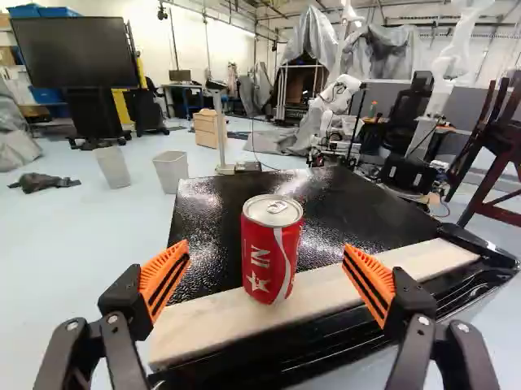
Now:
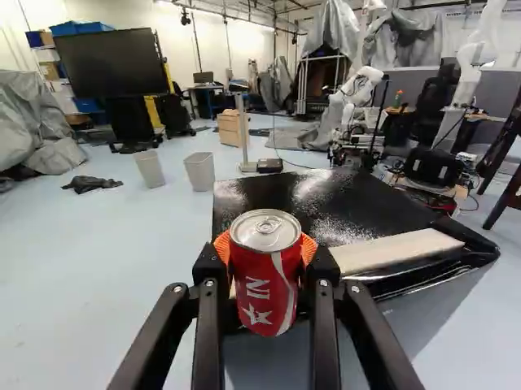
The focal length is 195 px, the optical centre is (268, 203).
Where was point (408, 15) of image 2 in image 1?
[382, 31]
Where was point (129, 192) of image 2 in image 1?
[88, 192]
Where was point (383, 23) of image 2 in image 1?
[360, 36]
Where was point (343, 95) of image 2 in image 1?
[322, 101]
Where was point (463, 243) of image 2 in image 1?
[479, 256]
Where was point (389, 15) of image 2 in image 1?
[365, 29]
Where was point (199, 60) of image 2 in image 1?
[176, 58]
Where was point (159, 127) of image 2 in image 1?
[128, 123]
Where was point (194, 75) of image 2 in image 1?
[171, 72]
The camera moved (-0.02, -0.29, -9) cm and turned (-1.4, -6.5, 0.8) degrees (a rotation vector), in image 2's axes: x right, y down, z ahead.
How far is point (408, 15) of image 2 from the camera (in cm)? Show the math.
Same point in image 1: (382, 31)
Lens distortion: too large to triangulate
Depth ≈ 269.6 cm
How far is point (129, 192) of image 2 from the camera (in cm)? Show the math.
Same point in image 1: (88, 192)
Lens distortion: small
Corrected for the turn = (88, 192) rotated by (1.4, 6.5, -0.8) degrees = (125, 191)
Shift in x = 125 - 129 = -4 px, too small to triangulate
Depth ≈ 230.9 cm
